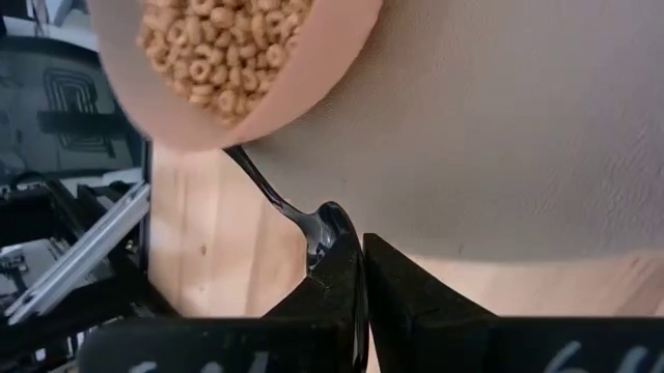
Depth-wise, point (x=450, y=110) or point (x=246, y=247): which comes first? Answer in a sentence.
Out of point (x=450, y=110) and point (x=246, y=247), closest to the camera is point (x=450, y=110).
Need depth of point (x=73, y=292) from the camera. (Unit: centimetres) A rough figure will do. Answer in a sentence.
Along the camera's viewing axis, point (x=73, y=292) is 32 cm out.
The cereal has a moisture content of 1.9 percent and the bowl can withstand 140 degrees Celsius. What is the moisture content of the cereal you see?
The cereal's moisture content is 1.9 percent.
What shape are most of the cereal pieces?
Small rings
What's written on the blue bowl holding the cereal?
The bowl is pink, not blue, and no writing is visible.
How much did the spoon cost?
Can't tell from the photo.
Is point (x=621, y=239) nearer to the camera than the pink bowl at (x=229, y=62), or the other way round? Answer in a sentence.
The pink bowl at (x=229, y=62) and point (x=621, y=239) differ in depth, and the closer of them is point (x=621, y=239).
